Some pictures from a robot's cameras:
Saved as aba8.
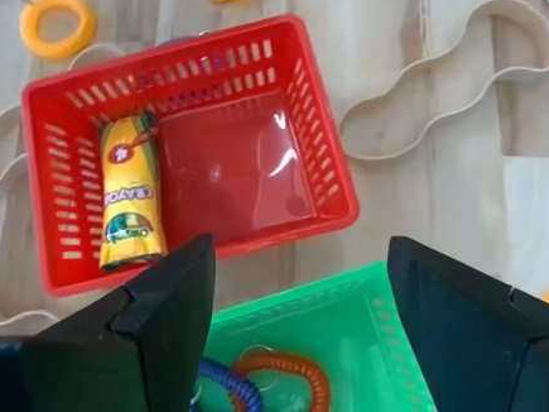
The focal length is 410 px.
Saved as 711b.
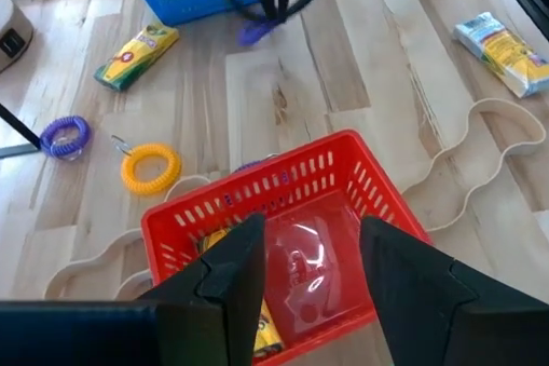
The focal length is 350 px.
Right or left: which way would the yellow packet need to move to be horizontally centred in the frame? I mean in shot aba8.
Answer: right
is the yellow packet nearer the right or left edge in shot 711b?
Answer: right
